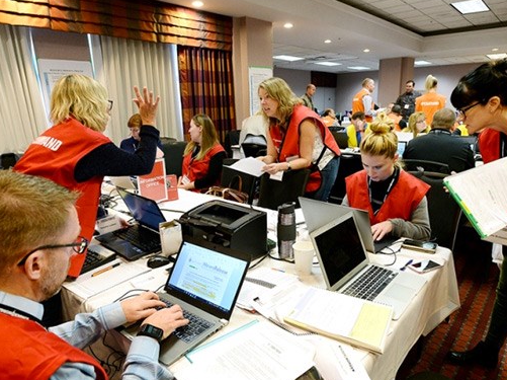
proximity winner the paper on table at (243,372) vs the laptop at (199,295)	the paper on table
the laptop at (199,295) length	32.3 cm
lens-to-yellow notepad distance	96.3 cm
